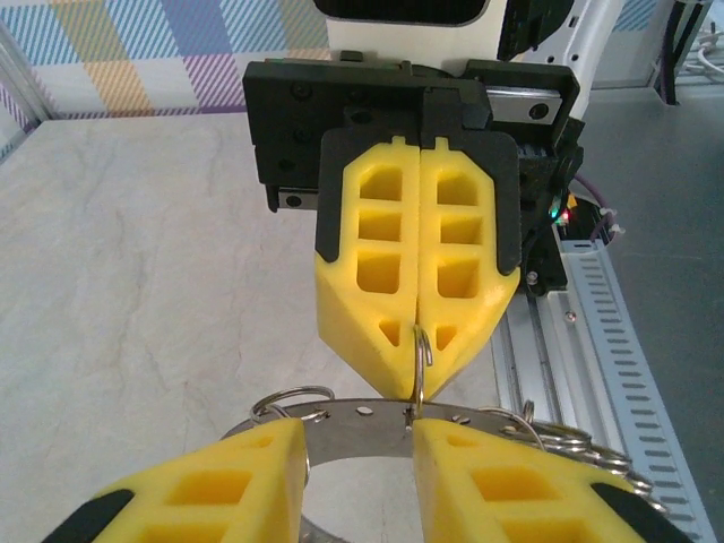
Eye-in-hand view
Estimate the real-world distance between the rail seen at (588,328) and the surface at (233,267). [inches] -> around 14.5 in
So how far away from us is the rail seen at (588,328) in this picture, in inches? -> around 16.1 in
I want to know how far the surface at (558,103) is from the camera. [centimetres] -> around 13.7 cm
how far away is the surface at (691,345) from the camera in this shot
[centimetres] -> around 38.8 cm
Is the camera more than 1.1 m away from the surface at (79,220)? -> no
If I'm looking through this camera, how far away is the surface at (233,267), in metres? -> around 0.498 m
